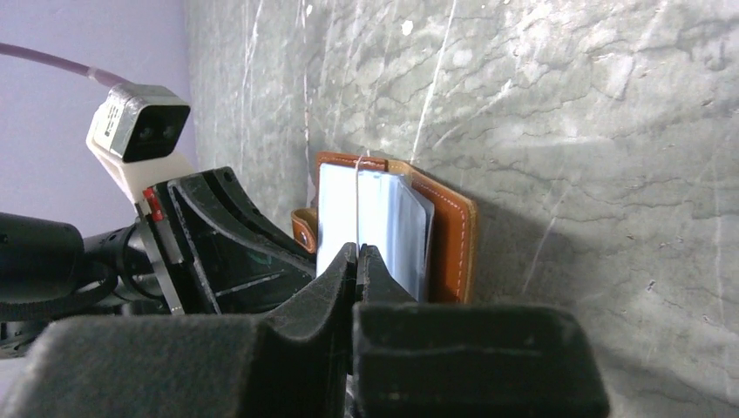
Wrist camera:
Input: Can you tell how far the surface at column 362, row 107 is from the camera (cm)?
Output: The surface at column 362, row 107 sits about 21.3 cm away.
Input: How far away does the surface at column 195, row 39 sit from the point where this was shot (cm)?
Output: I'd estimate 58.7 cm.
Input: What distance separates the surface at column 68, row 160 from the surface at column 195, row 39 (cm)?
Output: Around 28.9 cm, point to point.
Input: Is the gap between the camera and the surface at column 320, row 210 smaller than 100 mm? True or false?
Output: false
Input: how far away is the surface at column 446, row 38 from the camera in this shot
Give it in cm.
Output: 15.6 cm.
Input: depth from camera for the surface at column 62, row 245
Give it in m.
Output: Maybe 0.234 m.
